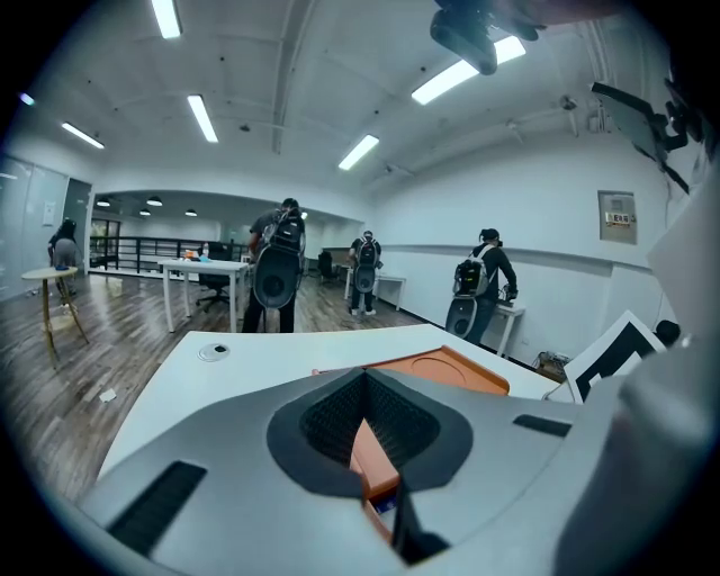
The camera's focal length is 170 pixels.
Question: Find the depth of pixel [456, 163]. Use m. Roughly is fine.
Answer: ~2.33 meters

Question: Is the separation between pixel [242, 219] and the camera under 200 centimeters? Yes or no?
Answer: no

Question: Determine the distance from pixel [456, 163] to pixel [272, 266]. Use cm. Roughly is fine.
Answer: ~320 centimeters

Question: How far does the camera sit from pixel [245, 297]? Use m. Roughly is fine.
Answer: ~2.71 meters

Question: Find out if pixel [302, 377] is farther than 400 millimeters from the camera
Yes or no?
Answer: no

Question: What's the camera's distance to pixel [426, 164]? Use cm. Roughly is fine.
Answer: ~278 centimeters

